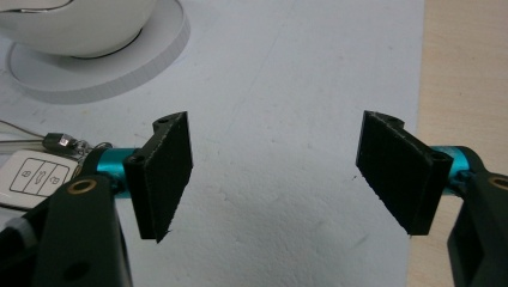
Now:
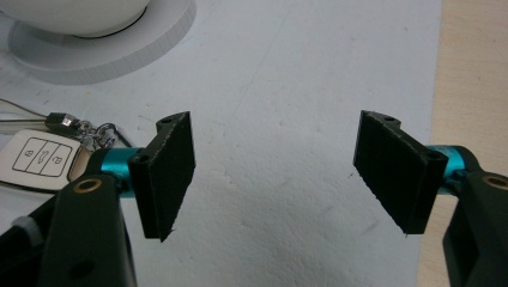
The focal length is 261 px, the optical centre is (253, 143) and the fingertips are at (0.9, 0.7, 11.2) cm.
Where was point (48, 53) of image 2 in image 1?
[45, 73]
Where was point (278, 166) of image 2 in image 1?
[271, 183]
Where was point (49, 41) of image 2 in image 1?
[46, 62]
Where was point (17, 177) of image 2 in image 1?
[14, 198]
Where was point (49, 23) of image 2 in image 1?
[48, 46]
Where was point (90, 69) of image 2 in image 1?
[86, 89]
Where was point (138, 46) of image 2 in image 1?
[134, 65]
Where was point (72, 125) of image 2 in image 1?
[70, 145]
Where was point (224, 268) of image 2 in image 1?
[220, 284]
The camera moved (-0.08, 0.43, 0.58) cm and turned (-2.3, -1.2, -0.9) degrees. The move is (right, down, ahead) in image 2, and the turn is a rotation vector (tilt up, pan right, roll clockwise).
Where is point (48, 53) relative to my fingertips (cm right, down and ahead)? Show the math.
Same point in image 1: (45, 73)
Lens distortion: small
Corrected for the turn = (45, 73) rotated by (2.3, 1.2, 0.9) degrees = (53, 60)
Disparity in y = 60 - 53 = 7 px, too small to triangulate
Estimated depth: about 21.5 cm
Right of the camera: about -17.1 cm
Down from the camera: about -7.5 cm
From the fingertips = (right, down, depth) - fingertips = (-17.1, -7.5, 21.5) - (0.9, 0.7, 11.2) = (-18.0, -8.2, 10.3) cm
Would closing now pinch that exact spot? no
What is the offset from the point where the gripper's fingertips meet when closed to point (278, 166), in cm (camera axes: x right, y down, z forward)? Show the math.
Same point in image 1: (271, 183)
Lens distortion: small
Corrected for the turn = (271, 183) rotated by (2.3, 1.2, 0.9) degrees = (276, 173)
Disparity in y = 173 - 166 = 7 px, too small to triangulate
Estimated depth: about 15.5 cm
Right of the camera = (x - centre x) * depth / focal length = (278 - 253) * 15.5 / 261 = 1.5 cm
Down from the camera = (y - centre y) * depth / focal length = (166 - 143) * 15.5 / 261 = 1.4 cm
From the fingertips = (right, down, depth) - fingertips = (1.5, 1.4, 15.5) - (0.9, 0.7, 11.2) = (0.6, 0.7, 4.3) cm
Would closing now pinch that exact spot? no
